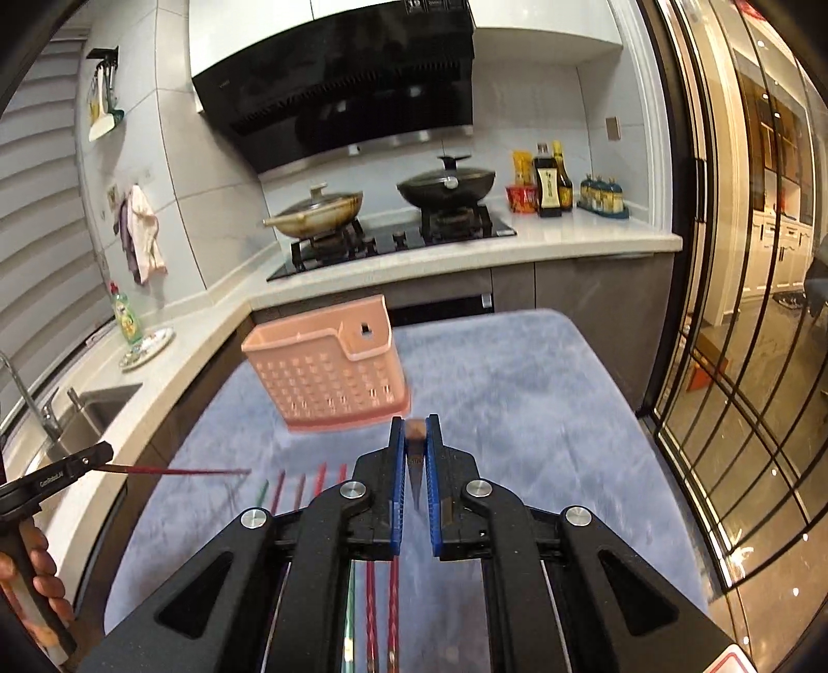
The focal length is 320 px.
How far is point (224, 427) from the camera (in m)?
0.458
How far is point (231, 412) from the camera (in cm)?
49.1
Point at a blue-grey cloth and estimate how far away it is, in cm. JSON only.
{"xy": [518, 391], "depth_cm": 40.4}
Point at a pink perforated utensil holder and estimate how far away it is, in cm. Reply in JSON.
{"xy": [329, 367], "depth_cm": 36.3}
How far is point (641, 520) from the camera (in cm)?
21.2
